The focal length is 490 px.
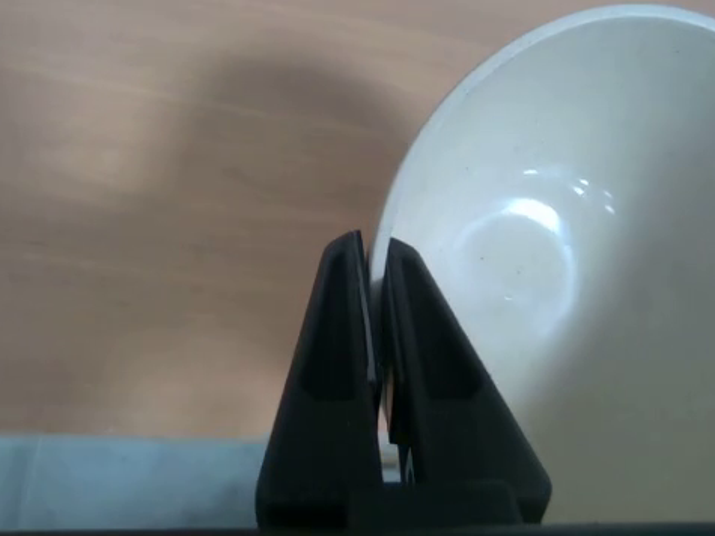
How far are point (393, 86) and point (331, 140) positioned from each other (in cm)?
4.9

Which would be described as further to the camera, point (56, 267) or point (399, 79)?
point (399, 79)

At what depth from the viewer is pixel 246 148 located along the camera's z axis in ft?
0.71

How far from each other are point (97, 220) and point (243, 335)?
2.88 inches

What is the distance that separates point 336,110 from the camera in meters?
0.24

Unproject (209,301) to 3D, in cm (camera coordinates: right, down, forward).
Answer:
(-6.0, 1.4, 19.6)

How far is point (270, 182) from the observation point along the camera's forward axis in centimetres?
21.7

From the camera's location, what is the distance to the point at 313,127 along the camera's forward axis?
231 mm

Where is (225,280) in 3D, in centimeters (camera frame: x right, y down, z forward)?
(-5.5, 0.5, 20.0)

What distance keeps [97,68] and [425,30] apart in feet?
0.55

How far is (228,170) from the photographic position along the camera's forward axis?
0.696 ft

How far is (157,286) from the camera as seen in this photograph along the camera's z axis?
190 millimetres

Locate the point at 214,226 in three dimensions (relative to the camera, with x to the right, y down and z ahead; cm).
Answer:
(-6.0, -1.7, 20.4)

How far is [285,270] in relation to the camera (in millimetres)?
211

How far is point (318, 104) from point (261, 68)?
0.03 meters

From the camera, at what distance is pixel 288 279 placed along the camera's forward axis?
0.690ft

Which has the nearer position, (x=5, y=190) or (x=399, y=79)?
(x=5, y=190)

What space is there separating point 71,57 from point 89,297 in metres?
0.11

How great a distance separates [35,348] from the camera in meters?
0.17
